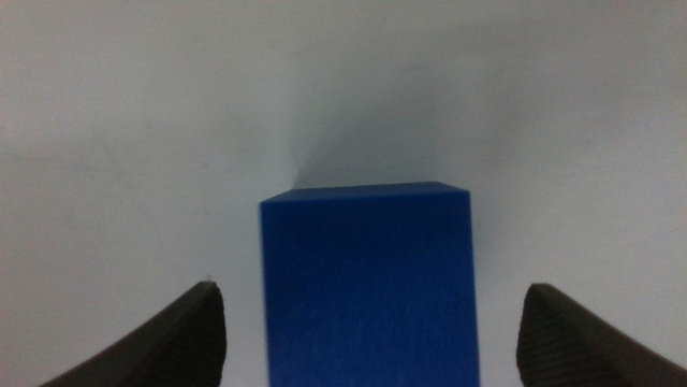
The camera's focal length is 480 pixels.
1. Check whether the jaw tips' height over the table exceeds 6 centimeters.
No
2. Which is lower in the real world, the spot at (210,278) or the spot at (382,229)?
The spot at (210,278)
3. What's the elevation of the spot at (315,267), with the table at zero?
Approx. 4.8 centimeters
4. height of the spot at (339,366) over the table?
Approx. 4.9 centimeters
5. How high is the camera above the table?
Approx. 16.2 centimeters
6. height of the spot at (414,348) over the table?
Approx. 4.8 centimeters
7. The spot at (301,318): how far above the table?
Approx. 4.9 centimeters
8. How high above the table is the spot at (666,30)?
Approx. 0.0 centimeters
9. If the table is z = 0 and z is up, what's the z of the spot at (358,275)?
Approx. 4.8 centimeters
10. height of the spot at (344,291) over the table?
Approx. 4.8 centimeters
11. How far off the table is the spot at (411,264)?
Approx. 4.8 centimeters
